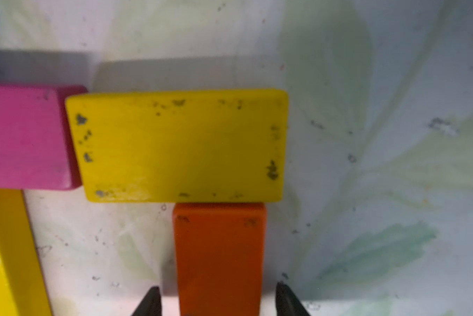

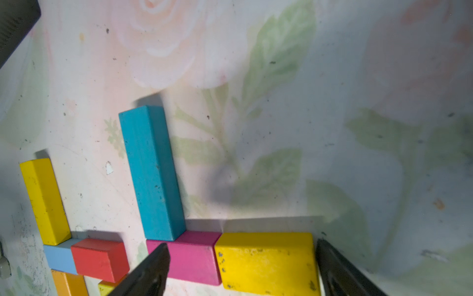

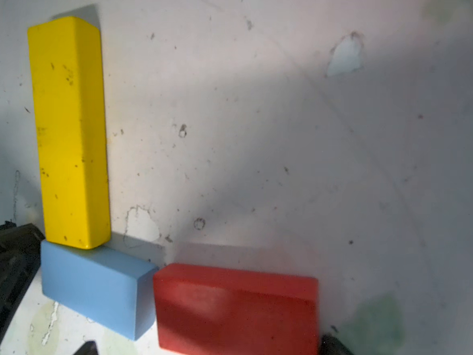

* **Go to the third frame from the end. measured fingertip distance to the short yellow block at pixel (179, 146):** 6.2 cm.
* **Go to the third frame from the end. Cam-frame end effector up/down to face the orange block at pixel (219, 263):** Up.
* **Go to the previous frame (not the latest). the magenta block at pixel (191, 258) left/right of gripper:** Left.
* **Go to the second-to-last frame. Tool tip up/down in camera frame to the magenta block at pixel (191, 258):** Down.
